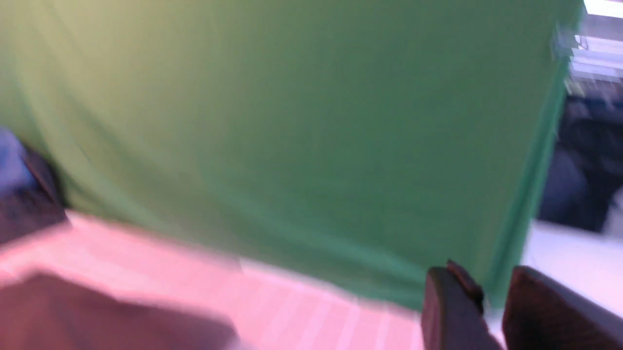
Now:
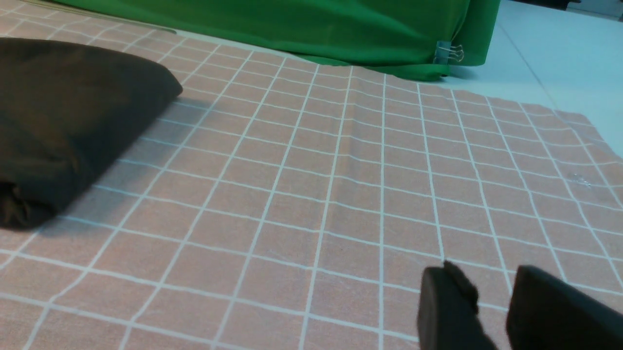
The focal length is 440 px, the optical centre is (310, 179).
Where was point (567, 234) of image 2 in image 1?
out of view
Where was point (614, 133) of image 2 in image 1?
out of view
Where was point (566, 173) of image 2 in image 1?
out of view
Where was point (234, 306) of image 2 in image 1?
out of view
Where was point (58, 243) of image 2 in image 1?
out of view
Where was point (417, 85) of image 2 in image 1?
hidden
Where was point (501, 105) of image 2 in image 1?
out of view
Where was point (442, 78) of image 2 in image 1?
hidden
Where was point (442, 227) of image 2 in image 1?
out of view
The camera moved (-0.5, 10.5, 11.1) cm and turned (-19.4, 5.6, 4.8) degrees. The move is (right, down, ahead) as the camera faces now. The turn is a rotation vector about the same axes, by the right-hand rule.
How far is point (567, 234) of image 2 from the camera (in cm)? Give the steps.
In image 1: out of view, so can't triangulate
Estimated depth ~ 37.5 cm
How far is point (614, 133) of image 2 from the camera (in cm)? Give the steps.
In image 1: out of view, so can't triangulate
Estimated depth ~ 55.7 cm
